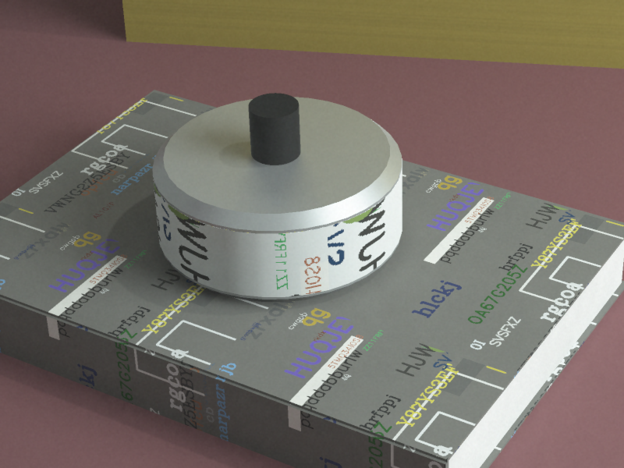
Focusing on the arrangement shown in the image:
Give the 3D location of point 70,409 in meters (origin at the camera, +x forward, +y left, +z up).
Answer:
(0.546, 0.080, -0.058)

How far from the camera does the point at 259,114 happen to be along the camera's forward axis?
546 millimetres

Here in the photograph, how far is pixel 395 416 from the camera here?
1.638ft

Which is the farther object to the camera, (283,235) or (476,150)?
(476,150)

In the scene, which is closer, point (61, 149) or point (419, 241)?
point (419, 241)

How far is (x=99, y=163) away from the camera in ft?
2.057

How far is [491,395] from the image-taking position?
0.506 m

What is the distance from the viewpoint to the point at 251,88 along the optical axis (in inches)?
28.55

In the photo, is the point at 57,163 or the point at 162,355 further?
the point at 57,163

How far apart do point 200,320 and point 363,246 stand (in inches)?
2.32

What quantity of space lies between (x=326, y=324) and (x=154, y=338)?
0.184 feet

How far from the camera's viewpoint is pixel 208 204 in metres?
0.536

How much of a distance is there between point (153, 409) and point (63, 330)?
0.040 m

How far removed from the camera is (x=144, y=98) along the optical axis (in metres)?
0.668

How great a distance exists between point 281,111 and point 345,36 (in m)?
0.205

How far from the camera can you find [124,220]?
0.594 m

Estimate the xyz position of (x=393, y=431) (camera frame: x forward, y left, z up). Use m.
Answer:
(0.493, -0.024, -0.059)
